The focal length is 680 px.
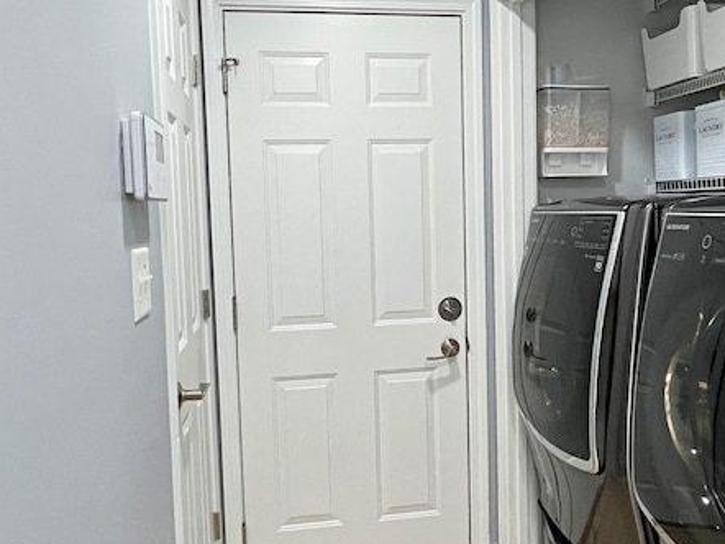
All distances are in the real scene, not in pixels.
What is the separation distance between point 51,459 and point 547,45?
2.10 metres

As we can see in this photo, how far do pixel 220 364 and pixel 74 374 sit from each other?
1.47 m

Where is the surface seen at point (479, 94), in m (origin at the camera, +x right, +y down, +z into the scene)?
(0.42, -0.63, 2.37)

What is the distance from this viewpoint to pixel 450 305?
246 centimetres

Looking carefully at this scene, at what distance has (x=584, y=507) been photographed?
1838 mm

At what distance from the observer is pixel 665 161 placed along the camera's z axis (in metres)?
2.30

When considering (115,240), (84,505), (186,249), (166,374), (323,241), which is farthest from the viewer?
(323,241)

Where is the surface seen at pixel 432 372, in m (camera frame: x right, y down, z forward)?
(0.26, 0.37, 2.49)

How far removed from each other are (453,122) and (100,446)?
172cm

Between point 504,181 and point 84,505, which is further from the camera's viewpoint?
point 504,181

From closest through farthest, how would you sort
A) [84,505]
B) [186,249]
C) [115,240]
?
[84,505] → [115,240] → [186,249]

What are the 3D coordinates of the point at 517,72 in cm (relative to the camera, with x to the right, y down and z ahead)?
(53, -68, 227)

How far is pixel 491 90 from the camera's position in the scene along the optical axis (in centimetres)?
235

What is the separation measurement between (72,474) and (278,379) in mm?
1534

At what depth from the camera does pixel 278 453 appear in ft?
8.08

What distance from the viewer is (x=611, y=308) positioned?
1.67m

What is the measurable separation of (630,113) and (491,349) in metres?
0.99

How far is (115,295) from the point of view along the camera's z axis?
3.79ft

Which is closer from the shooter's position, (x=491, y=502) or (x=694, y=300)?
(x=694, y=300)

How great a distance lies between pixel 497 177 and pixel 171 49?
1.13 metres

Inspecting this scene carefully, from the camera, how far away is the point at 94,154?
106 cm

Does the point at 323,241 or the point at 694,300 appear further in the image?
the point at 323,241

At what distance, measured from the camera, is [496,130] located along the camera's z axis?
233 cm
